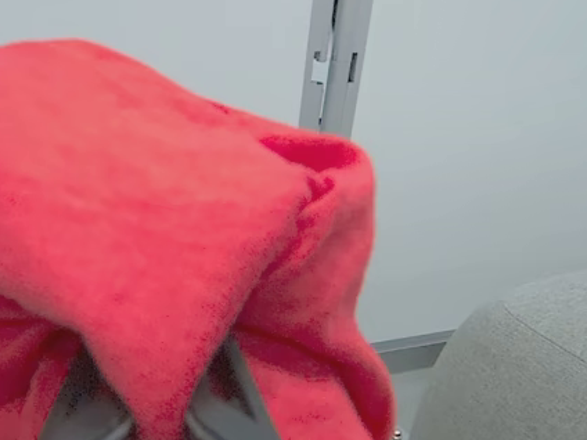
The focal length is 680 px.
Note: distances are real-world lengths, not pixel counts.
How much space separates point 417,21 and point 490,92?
0.161m

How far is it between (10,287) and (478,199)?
1.010 m

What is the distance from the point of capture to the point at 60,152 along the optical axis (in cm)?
8.7

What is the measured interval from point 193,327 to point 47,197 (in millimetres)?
24

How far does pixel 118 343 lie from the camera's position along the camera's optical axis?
73 mm

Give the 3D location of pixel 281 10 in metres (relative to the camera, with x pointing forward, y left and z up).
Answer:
(0.791, 0.015, 0.232)

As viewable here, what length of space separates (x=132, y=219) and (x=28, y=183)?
0.014 metres

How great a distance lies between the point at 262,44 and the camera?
79.2 centimetres

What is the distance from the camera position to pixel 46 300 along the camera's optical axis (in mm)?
76

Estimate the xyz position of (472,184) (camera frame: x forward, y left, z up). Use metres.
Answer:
(1.029, -0.243, 0.046)

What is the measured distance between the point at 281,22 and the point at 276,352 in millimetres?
732

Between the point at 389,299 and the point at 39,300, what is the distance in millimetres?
976

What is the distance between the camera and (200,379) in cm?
8.0

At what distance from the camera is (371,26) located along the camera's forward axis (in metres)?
0.859

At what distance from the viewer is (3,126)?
0.287 feet

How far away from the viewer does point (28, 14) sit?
641 mm

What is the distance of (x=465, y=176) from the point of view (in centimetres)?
101.8

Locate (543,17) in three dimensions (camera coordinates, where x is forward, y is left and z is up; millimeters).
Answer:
(982, -313, 258)
